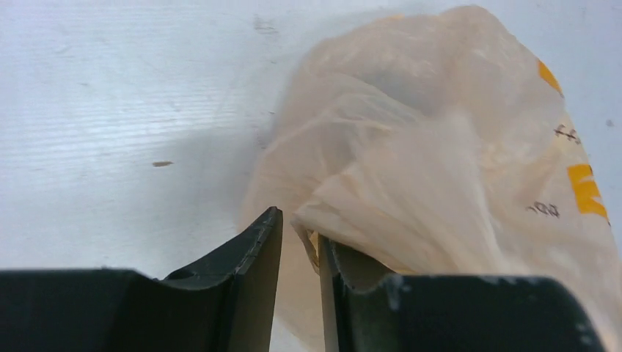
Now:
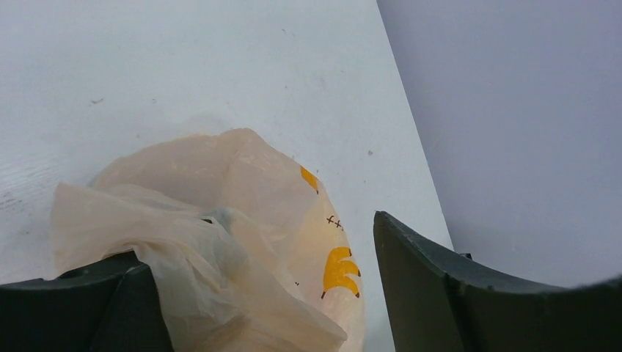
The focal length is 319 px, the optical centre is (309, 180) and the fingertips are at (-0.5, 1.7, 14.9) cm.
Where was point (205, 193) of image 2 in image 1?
[426, 94]
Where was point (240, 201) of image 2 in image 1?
[475, 110]
